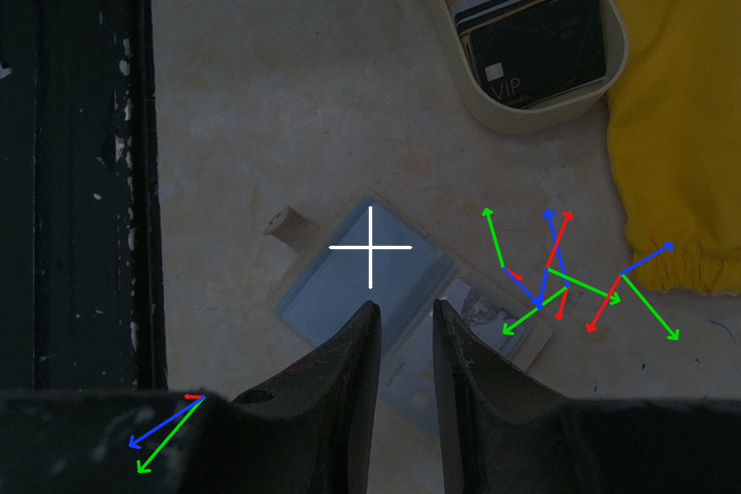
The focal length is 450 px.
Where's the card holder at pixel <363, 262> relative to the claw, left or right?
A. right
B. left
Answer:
B. left
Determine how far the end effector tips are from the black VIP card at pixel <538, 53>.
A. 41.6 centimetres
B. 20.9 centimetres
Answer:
B. 20.9 centimetres
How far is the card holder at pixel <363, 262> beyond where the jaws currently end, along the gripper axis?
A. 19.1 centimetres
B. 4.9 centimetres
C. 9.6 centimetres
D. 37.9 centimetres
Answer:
C. 9.6 centimetres
